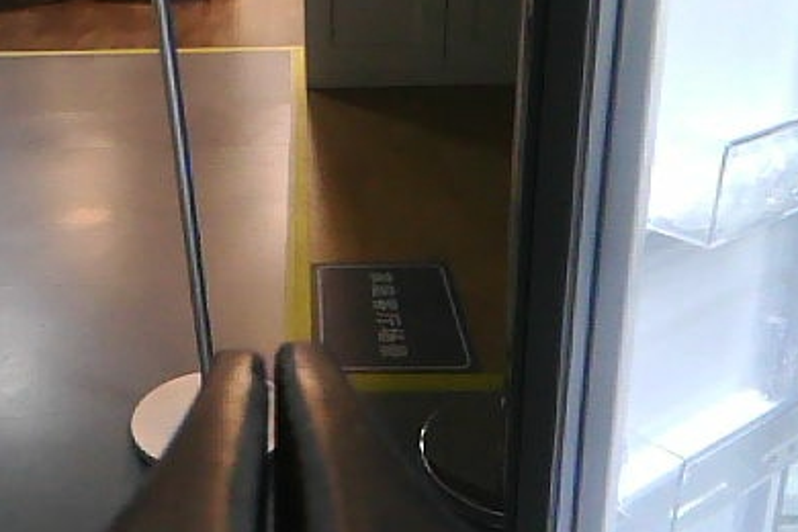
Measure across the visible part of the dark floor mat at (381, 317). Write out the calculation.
Real span ≈ 28.8 cm
Endpoints: (316, 317), (461, 317)
Span in pixels = 461 − 316 = 145 px
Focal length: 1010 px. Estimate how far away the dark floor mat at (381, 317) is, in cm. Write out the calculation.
Depth = focal length × real span / span in pixels = 1010 × 28.8 / 145 = 200.6 cm
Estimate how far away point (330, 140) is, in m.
3.00
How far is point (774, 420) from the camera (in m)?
0.93
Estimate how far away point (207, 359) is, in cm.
163.7
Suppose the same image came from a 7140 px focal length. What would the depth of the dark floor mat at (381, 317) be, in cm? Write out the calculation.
Depth = focal length × real span / span in pixels = 7140 × 28.8 / 145 = 1418.2 cm
